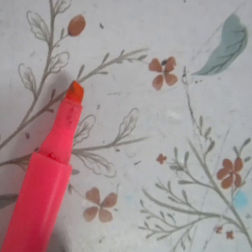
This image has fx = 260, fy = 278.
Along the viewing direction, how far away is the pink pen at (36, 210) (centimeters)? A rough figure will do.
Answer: 8 cm from the camera.
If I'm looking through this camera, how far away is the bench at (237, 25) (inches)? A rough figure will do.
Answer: 5 in or so.
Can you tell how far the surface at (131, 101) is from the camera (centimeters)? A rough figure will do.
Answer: About 11 cm.
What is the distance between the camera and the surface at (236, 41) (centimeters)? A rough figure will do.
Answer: Close to 13 cm.
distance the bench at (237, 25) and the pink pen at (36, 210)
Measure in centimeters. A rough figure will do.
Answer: Around 11 cm, point to point.
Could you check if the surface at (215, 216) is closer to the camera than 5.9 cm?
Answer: No.
